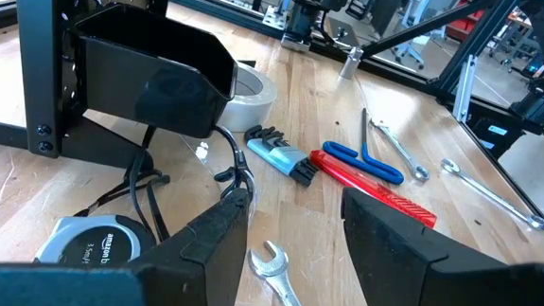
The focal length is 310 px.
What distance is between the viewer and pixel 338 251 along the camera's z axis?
257 mm

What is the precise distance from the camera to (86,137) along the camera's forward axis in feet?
0.725

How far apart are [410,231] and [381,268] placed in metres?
0.013

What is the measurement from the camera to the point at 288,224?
0.861ft

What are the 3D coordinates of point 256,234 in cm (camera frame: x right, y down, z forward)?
(-1.2, 6.4, 24.4)

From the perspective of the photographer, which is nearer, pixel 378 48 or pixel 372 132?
pixel 372 132

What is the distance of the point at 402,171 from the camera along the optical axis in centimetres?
39.4

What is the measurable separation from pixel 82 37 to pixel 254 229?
6.86 inches

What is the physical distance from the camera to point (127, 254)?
0.535 feet

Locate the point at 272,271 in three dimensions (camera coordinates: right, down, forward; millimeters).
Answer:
(1, 84, 218)

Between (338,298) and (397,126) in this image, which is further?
(397,126)

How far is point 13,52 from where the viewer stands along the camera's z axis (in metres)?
0.333

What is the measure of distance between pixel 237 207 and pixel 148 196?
0.170 metres

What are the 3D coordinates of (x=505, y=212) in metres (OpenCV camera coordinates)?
(0.305, 0.078, 0.398)

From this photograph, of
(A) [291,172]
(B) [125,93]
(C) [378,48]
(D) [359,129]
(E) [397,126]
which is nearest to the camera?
(B) [125,93]

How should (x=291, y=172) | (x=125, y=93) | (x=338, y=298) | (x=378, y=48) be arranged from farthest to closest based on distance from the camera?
(x=378, y=48) → (x=291, y=172) → (x=338, y=298) → (x=125, y=93)

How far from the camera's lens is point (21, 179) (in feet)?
0.701

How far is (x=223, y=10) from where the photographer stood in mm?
664

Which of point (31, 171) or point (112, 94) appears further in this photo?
point (31, 171)

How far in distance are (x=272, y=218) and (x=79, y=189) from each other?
0.149 m

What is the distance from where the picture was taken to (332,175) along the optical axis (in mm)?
332

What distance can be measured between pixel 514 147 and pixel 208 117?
2.823 feet

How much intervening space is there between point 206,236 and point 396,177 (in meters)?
0.336
